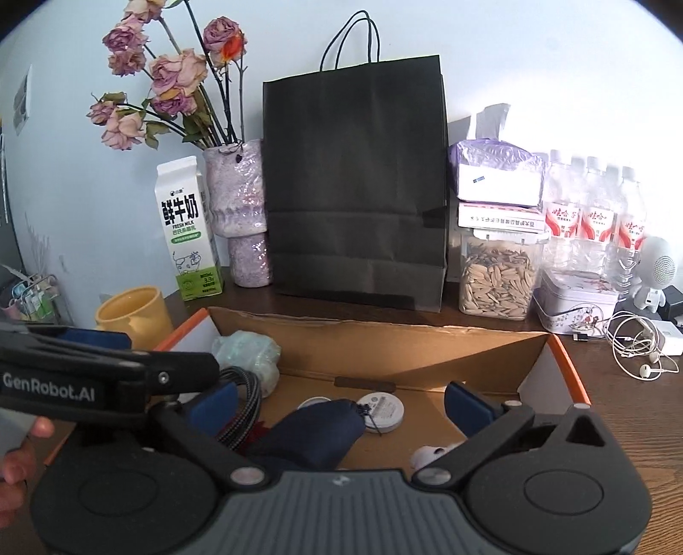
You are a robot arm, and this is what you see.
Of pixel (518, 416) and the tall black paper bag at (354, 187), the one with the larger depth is the tall black paper bag at (354, 187).
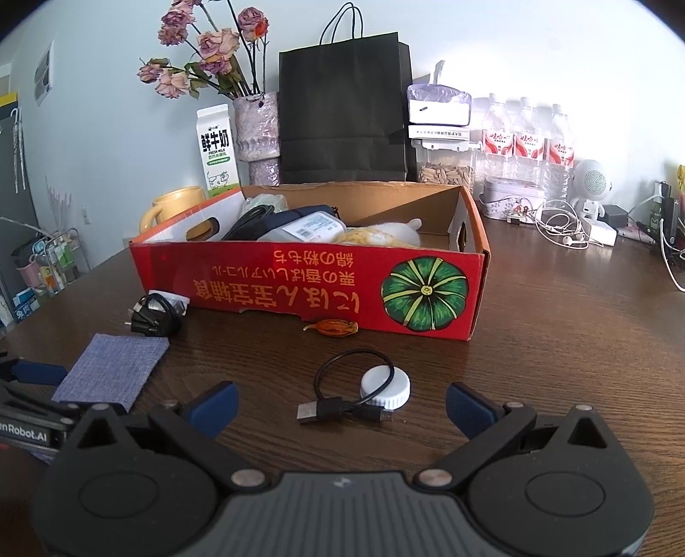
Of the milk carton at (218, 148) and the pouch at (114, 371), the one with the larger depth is the milk carton.
